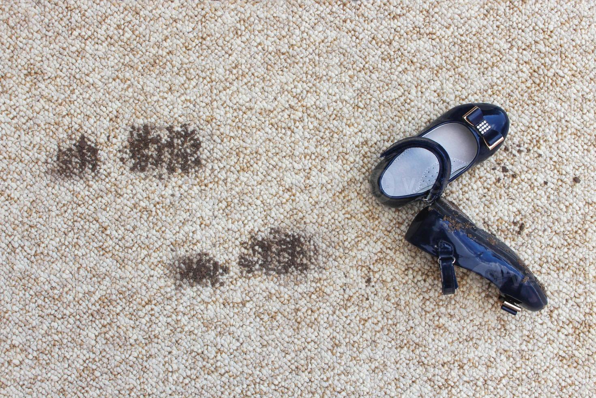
In this image, the depth of the navy patent leather shoe seen at <474, 255> is roughly 60 cm.
As far as I can tell, the white insole is 62 cm from the camera.
The white insole measures 5 cm across.
The navy patent leather shoe seen at <474, 255> and the white insole seen at <426, 162> sit about 12 cm from each other.
